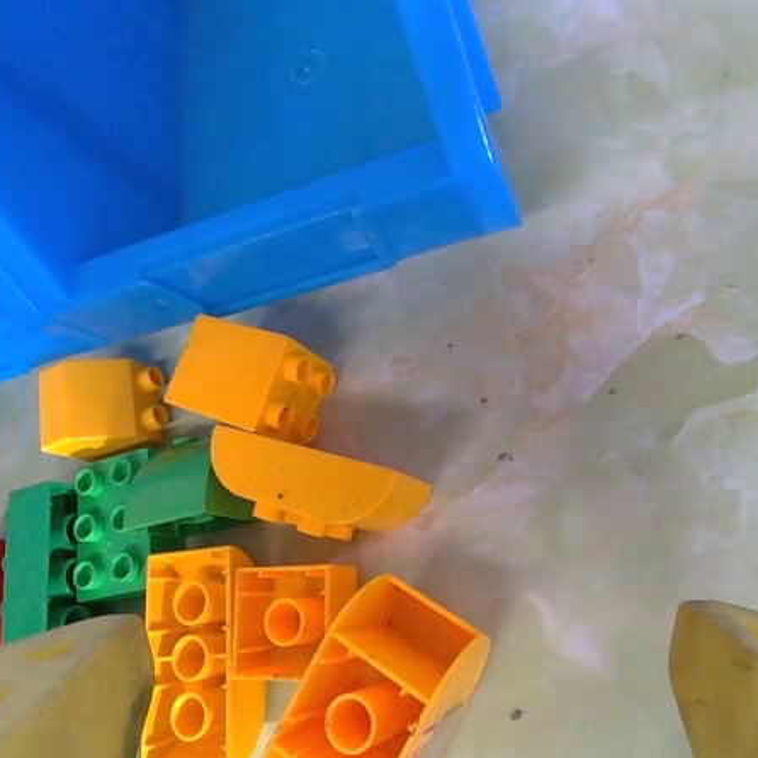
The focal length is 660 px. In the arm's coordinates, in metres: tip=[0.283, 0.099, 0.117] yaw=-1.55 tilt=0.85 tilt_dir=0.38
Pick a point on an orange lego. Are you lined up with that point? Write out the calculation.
Orange lego: pixel (250, 379)
Where the gripper would land if it went straight down: (552, 625)
Offset right in the image ≈ -0.079 m
Offset up in the image ≈ 0.075 m
Image right, in the arm's axes = (cos(yaw), sin(yaw)) = (cos(-1.55), sin(-1.55)) = (0.021, -1.000)
Image up, in the arm's axes = (-sin(yaw), cos(yaw)) = (1.000, 0.021)
Move = offset right × image right + offset up × image up = -0.079 × (0.021, -1.000) + 0.075 × (1.000, 0.021) = (0.073, 0.081) m
Target = tip + move = (0.283, 0.099) + (0.073, 0.081) = (0.356, 0.180) m
Distance to move = √(0.073² + 0.081²) = 0.109 m
Lined up (within 0.02 m)? 0.109 ≥ 0.02, so no
